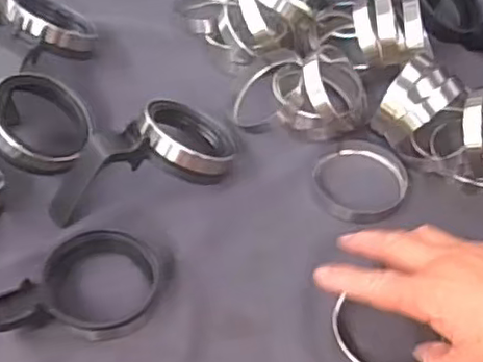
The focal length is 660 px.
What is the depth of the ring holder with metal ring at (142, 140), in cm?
45.4
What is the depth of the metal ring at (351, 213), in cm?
49.8
